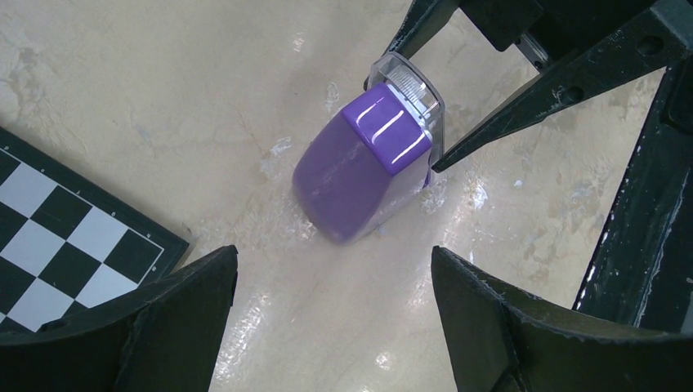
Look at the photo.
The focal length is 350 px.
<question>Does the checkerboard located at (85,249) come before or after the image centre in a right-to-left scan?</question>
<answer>after</answer>
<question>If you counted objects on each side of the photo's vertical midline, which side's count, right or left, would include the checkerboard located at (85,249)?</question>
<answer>left</answer>
